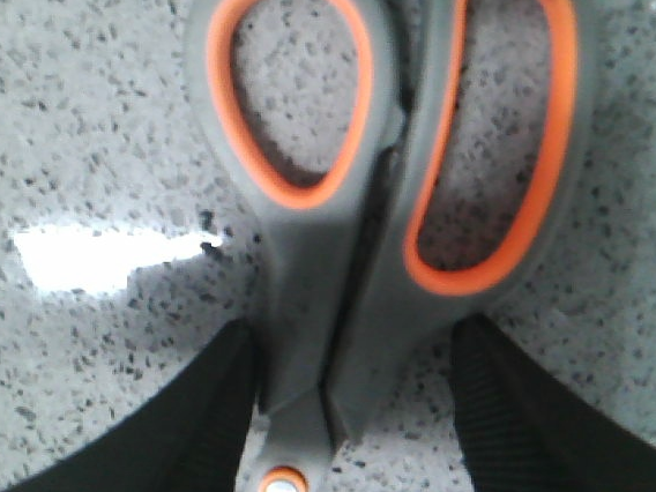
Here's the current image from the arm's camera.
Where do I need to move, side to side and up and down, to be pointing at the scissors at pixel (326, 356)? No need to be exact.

left 8 millimeters; up 2 millimeters

